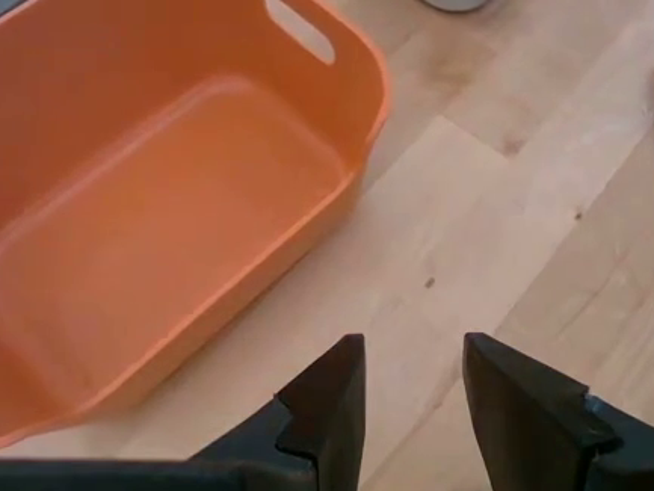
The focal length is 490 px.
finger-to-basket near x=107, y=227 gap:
20.1 cm
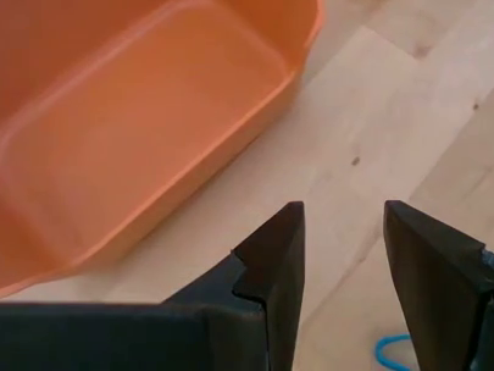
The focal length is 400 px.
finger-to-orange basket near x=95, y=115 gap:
20.2 cm
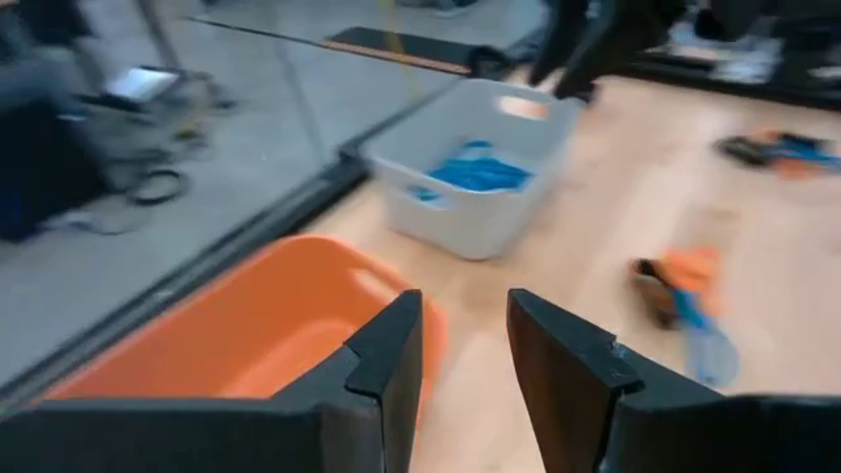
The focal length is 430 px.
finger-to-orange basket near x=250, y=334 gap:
23.7 cm
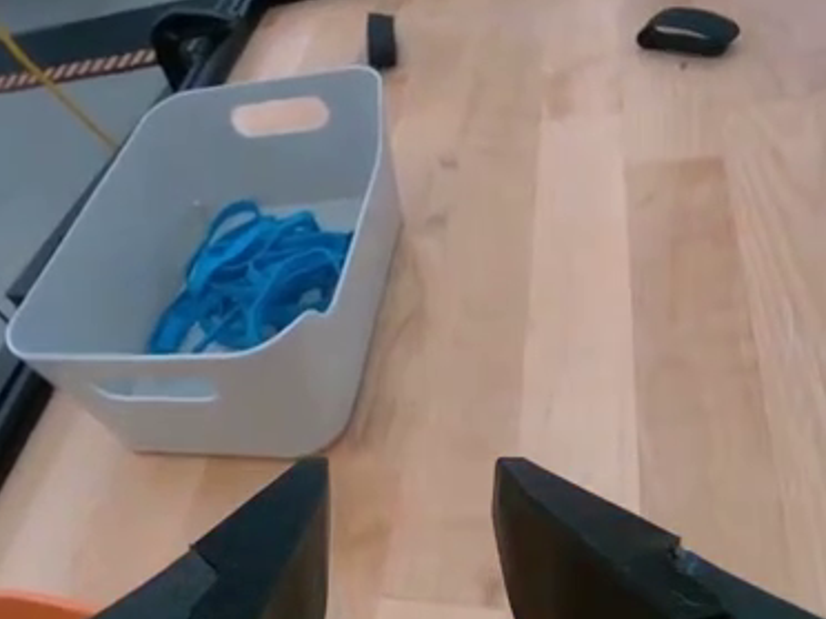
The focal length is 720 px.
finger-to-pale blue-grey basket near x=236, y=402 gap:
18.6 cm
